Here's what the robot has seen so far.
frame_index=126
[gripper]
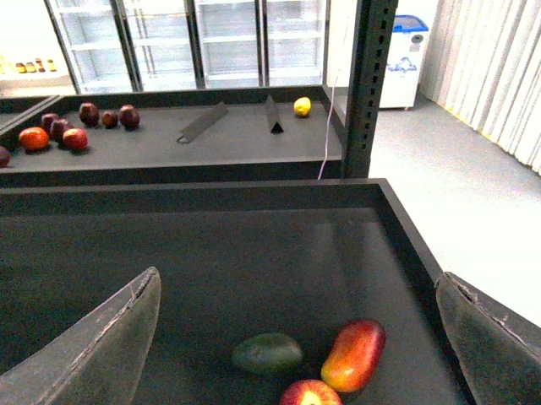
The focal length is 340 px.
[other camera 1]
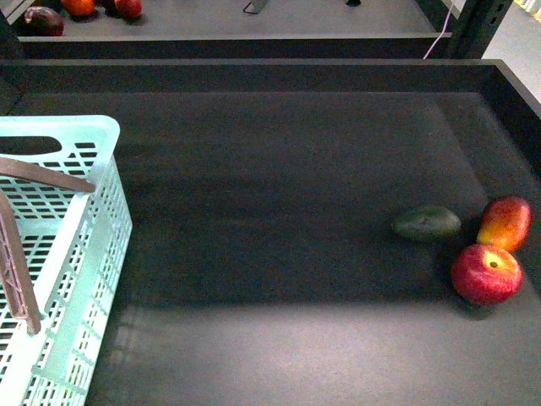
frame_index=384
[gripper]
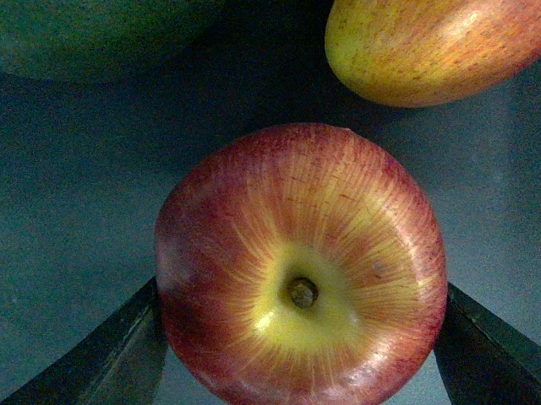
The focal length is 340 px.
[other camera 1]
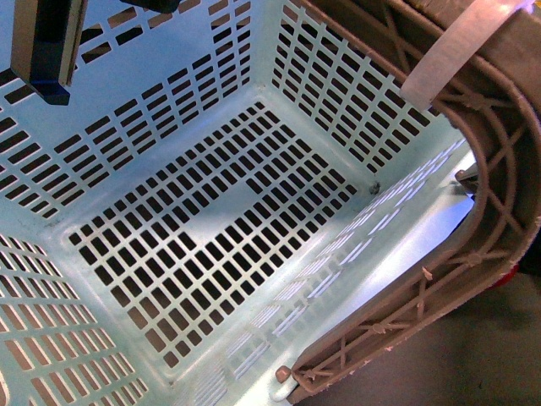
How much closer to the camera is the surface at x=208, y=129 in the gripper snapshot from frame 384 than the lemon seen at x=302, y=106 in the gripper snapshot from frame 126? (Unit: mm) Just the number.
1208

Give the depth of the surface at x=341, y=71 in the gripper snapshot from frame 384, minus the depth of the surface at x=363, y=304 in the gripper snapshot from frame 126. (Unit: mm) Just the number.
-485

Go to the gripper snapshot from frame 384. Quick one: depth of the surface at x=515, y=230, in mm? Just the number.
137

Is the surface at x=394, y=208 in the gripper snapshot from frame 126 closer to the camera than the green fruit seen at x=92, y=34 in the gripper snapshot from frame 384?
no

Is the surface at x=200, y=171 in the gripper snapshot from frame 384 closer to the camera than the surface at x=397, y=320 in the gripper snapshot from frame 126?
yes

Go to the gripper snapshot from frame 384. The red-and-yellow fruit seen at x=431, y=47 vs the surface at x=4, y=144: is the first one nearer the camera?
yes

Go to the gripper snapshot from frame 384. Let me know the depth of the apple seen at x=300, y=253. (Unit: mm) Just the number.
72

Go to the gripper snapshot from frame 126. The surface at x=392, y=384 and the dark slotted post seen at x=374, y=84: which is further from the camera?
dark slotted post seen at x=374, y=84

